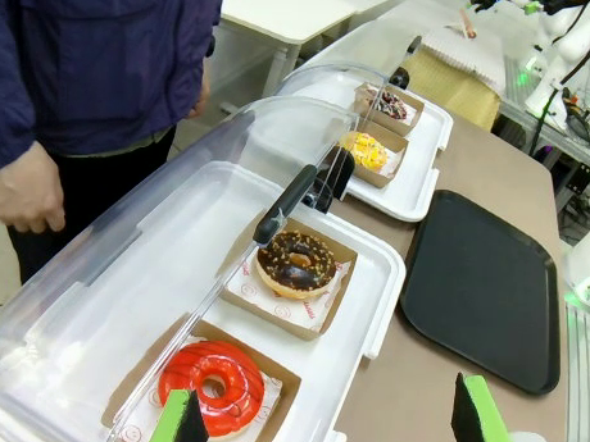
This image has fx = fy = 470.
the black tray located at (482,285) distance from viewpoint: 0.646 metres
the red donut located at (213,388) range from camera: 0.384 metres
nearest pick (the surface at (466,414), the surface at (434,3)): the surface at (466,414)
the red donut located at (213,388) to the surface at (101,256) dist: 0.185 metres
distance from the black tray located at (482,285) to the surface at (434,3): 2.281 metres
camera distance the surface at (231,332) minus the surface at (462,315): -0.119 metres
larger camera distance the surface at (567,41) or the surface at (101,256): the surface at (567,41)
